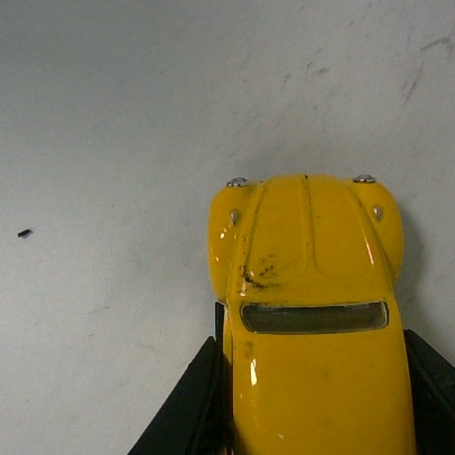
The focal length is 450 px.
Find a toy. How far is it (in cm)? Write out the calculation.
Pixel: (308, 309)
Endpoints: (224, 347), (403, 340)
Apparent span = √((403 - 224)² + (347 - 340)²) = 179 px
Real span ≈ 3.5 cm
Depth = focal length · real span / apparent span = 450 · 3.5 / 179 = 8.8 cm
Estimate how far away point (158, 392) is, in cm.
10.7
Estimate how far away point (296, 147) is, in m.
0.13
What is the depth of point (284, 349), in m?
0.08
